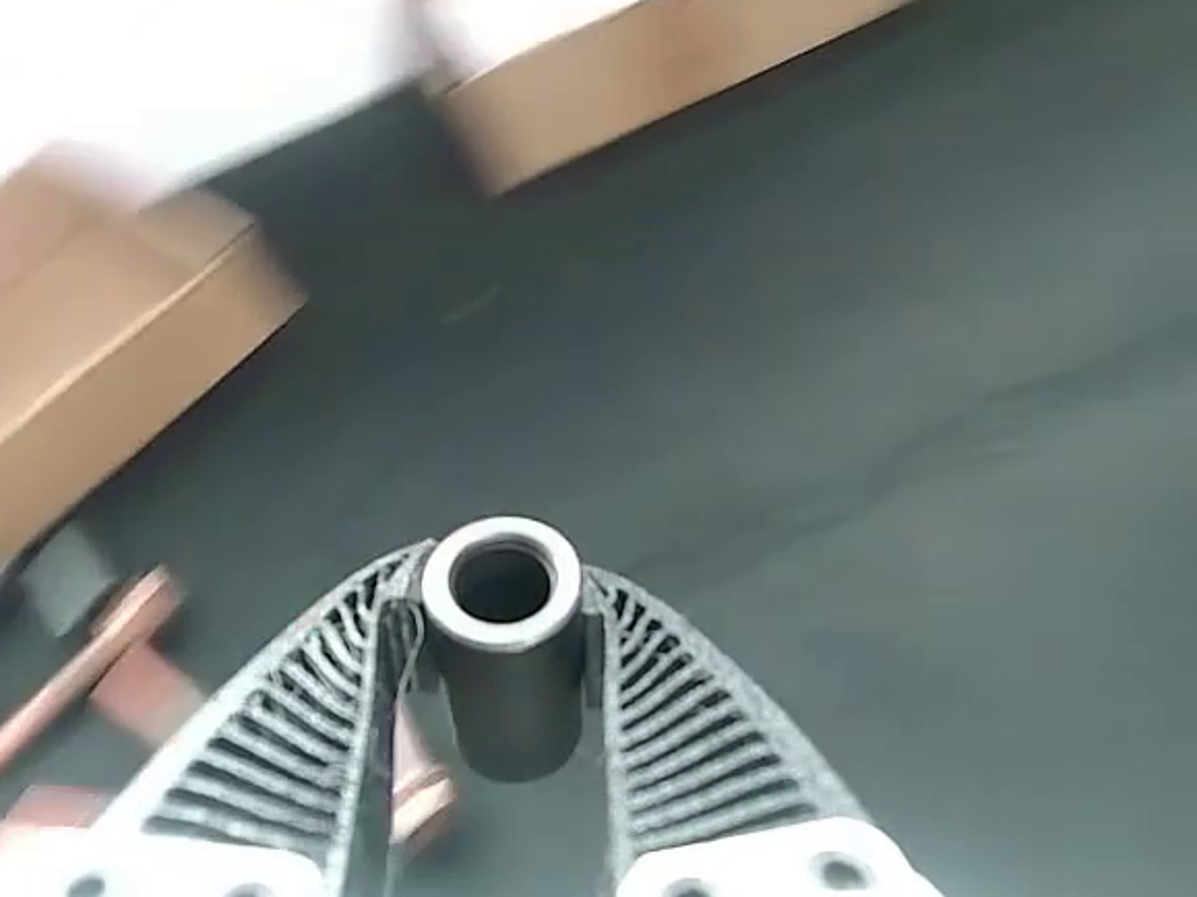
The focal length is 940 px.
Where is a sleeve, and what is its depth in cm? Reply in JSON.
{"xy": [499, 666], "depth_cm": 11.4}
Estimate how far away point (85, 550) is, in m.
0.334
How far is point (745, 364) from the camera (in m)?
0.293
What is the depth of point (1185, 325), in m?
0.252
